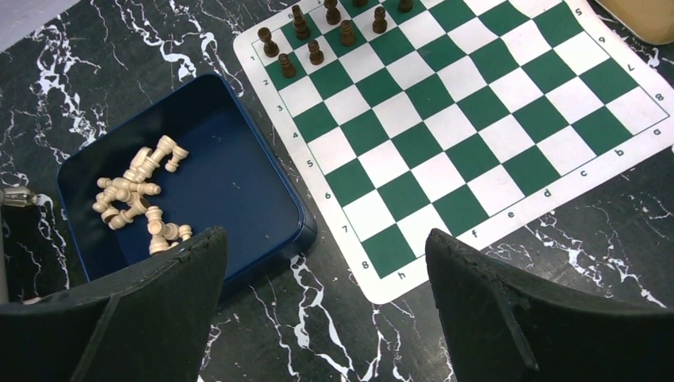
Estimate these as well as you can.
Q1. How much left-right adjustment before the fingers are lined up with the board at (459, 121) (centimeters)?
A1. right by 12.7 centimeters

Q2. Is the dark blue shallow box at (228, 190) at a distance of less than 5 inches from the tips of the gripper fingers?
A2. no

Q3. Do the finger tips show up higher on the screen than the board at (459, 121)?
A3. no

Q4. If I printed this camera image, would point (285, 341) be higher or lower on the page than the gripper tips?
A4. lower

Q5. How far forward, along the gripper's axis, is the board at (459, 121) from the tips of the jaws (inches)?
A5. roughly 7.2 inches

